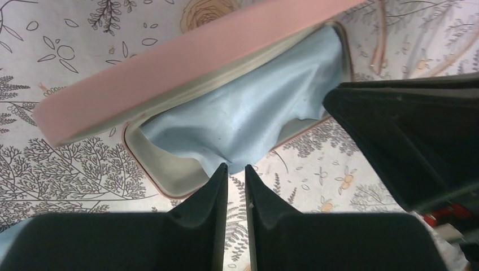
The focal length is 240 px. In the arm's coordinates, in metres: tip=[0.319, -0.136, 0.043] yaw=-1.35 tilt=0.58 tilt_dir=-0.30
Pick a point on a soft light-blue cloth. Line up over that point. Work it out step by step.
Soft light-blue cloth: at (222, 128)
Going straight down, the gripper lands at: (224, 149)
Error right in the picture ≈ -0.001 m
Error up in the picture ≈ 0.017 m
Picture right, in the arm's axes = (cos(yaw), sin(yaw)) = (cos(-1.35), sin(-1.35)) = (0.219, -0.976)
Picture up, in the arm's axes = (-sin(yaw), cos(yaw)) = (0.976, 0.219)
Move = error right × picture right + error up × picture up = -0.001 × (0.219, -0.976) + 0.017 × (0.976, 0.219) = (0.016, 0.005) m
New position = tip + move = (0.319, -0.136) + (0.016, 0.005) = (0.335, -0.131) m
Length of the move = √(0.016² + 0.005²) = 0.017 m
Lined up to begin with (within 0.02 m)? 0.017 < 0.02, so yes
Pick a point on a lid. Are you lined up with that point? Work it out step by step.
Lid: at (107, 100)
Going straight down, the gripper lands at: (224, 149)
Error right in the picture ≈ -0.055 m
Error up in the picture ≈ 0.056 m
Picture right, in the arm's axes = (cos(yaw), sin(yaw)) = (cos(-1.35), sin(-1.35)) = (0.219, -0.976)
Picture up, in the arm's axes = (-sin(yaw), cos(yaw)) = (0.976, 0.219)
Move = error right × picture right + error up × picture up = -0.055 × (0.219, -0.976) + 0.056 × (0.976, 0.219) = (0.043, 0.066) m
New position = tip + move = (0.319, -0.136) + (0.043, 0.066) = (0.362, -0.070) m
Length of the move = √(0.043² + 0.066²) = 0.079 m
Lined up (within 0.02 m)? 0.079 ≥ 0.02, so no
